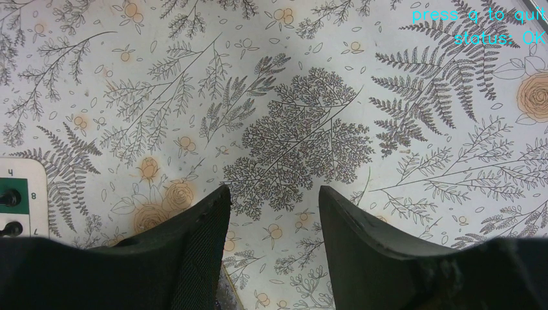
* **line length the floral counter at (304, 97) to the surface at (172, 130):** 0.126 metres
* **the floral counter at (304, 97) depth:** 0.249 metres
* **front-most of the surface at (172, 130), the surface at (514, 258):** the surface at (514, 258)
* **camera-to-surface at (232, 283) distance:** 0.271 metres
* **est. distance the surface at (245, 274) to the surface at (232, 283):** 0.016 metres
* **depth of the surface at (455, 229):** 0.248 metres
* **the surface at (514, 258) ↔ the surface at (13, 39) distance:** 0.389 metres
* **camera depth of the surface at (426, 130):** 0.242 metres
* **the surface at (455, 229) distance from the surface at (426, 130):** 0.093 metres
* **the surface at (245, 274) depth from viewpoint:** 0.269 metres
